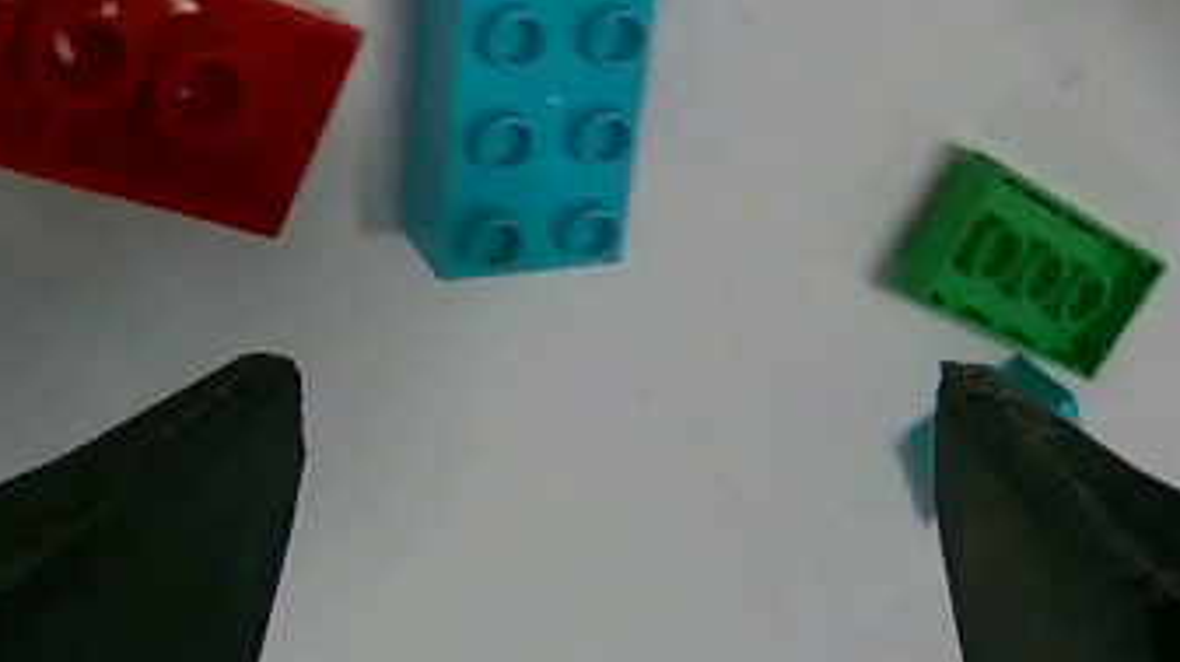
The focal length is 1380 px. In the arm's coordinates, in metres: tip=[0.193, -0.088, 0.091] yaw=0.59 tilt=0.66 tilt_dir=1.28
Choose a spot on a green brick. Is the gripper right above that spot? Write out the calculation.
Green brick: at (1003, 257)
Going straight down, the gripper lands at: (357, 128)
Offset right in the image ≈ 0.128 m
Offset up in the image ≈ -0.052 m
Image right, in the arm's axes = (cos(yaw), sin(yaw)) = (cos(0.59), sin(0.59)) = (0.831, 0.556)
Image up, in the arm's axes = (-sin(yaw), cos(yaw)) = (-0.556, 0.831)
Move = offset right × image right + offset up × image up = 0.128 × (0.831, 0.556) + (-0.052) × (-0.556, 0.831) = (0.135, 0.028) m
Target = tip + move = (0.193, -0.088) + (0.135, 0.028) = (0.328, -0.060) m
Distance to move = √(0.135² + 0.028²) = 0.138 m
Lined up (within 0.02 m)? 0.138 ≥ 0.02, so no
